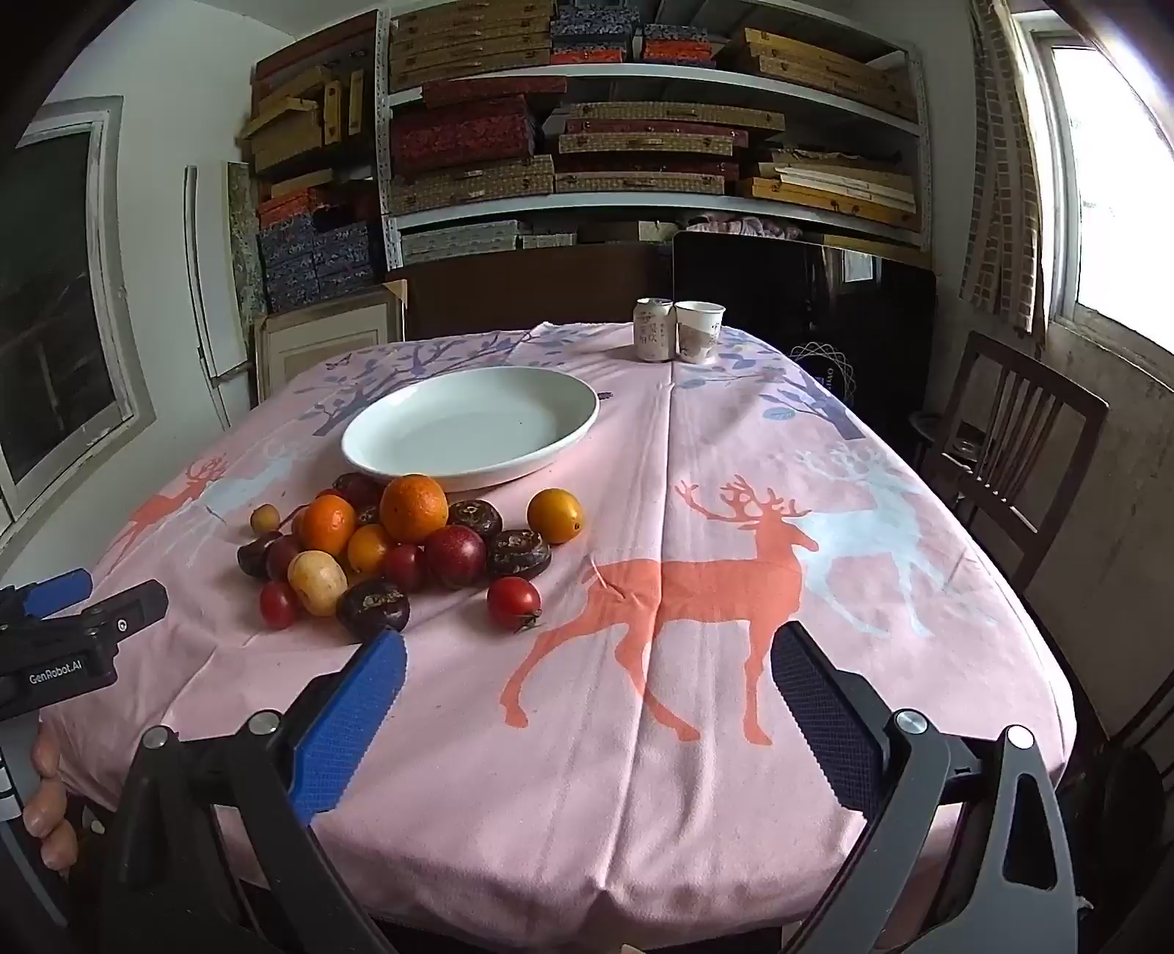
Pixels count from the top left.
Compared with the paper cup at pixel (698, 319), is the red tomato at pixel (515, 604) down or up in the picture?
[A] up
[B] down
B
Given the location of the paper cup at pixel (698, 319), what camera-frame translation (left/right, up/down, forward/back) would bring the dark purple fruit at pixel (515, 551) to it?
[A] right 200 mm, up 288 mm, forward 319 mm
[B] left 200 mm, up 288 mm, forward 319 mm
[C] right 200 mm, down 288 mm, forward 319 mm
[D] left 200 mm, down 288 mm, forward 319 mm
A
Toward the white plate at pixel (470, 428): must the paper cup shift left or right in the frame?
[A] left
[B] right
A
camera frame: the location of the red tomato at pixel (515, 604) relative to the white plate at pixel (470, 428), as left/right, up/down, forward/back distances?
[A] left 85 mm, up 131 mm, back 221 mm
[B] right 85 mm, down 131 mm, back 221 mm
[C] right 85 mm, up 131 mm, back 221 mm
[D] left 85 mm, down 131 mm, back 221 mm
B
